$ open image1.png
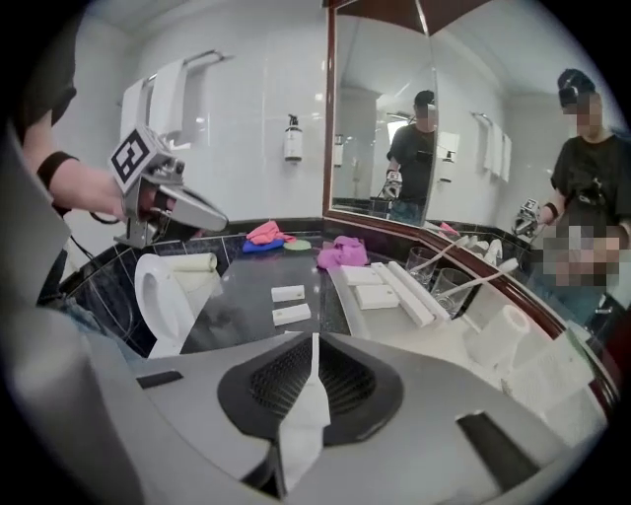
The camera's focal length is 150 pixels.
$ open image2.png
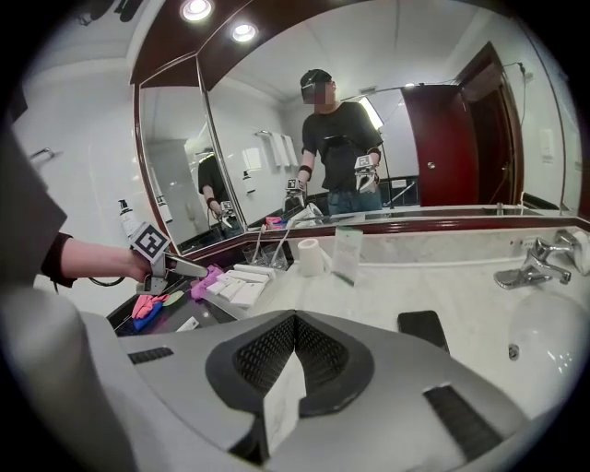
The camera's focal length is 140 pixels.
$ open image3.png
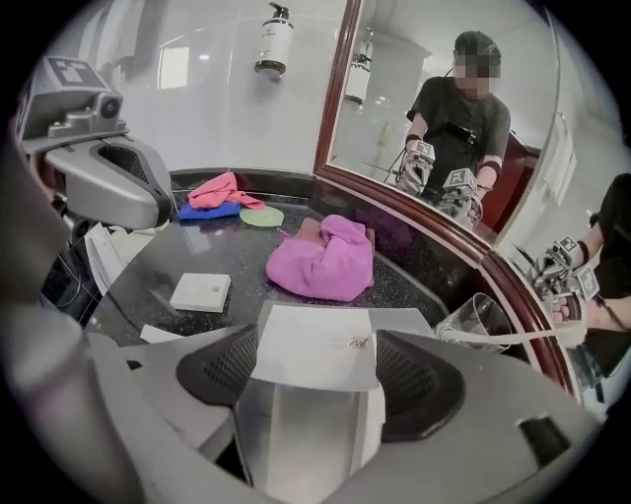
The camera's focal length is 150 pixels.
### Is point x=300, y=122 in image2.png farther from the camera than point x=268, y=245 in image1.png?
Yep

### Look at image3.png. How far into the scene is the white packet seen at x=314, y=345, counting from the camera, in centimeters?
10.5 cm

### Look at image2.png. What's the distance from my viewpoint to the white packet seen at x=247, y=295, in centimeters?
33.0 cm

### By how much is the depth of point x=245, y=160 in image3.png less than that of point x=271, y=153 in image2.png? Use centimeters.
93.1 cm

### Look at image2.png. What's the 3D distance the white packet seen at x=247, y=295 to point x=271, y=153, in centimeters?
136.8 cm

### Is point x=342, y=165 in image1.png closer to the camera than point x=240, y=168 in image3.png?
Nope

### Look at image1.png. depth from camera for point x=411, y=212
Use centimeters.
41.1 cm

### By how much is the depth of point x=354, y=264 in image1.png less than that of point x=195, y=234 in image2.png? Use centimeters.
113.4 cm

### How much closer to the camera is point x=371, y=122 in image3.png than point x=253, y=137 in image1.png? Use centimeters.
23.8 cm

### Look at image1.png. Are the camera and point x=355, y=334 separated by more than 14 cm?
Yep

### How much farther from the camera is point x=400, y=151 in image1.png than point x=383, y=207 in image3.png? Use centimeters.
11.5 cm

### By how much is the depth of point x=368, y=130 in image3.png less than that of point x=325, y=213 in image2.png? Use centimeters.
170.3 cm

